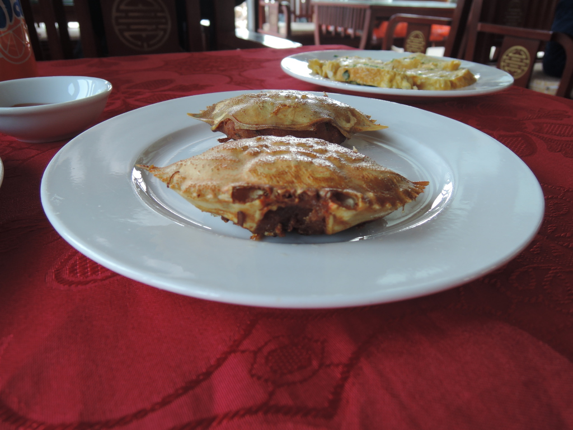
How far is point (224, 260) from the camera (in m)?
0.23
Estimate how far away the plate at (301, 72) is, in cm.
44.7
